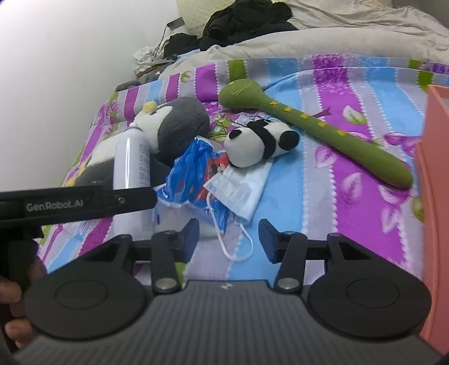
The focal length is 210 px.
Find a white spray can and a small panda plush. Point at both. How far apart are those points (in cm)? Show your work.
White spray can: pixel (130, 168), depth: about 28.3 cm
Small panda plush: pixel (260, 141), depth: about 29.0 cm
Offset in the image plane: about 19.3 cm
Depth offset = 29.0 - 28.3 = 0.7 cm
Total distance = sqrt(offset in the image plane^2 + depth offset^2) = sqrt(19.3^2 + 0.7^2) = 19.3 cm
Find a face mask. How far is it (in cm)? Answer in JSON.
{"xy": [238, 185], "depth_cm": 27.9}
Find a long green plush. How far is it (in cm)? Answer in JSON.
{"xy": [317, 126], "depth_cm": 28.9}
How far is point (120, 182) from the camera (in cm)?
27.4
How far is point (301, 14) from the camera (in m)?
0.648
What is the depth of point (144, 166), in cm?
29.9
